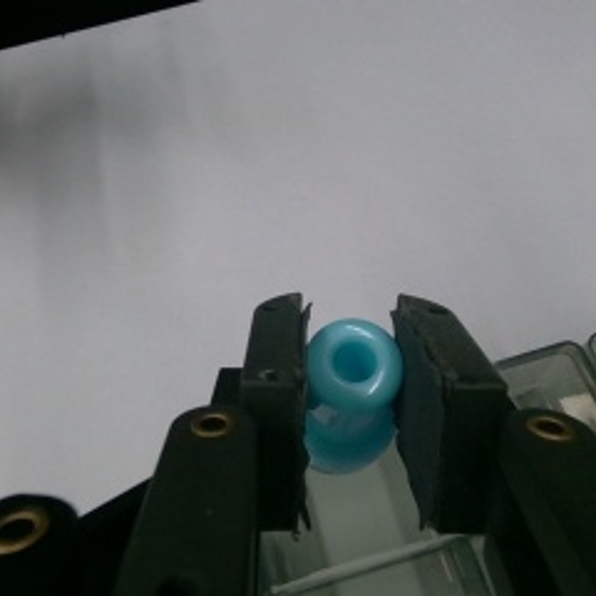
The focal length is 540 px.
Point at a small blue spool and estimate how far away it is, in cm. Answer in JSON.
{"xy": [351, 351], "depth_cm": 9.7}
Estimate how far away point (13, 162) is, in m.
0.331
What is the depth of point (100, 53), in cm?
37.4
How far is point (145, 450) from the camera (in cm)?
23.6
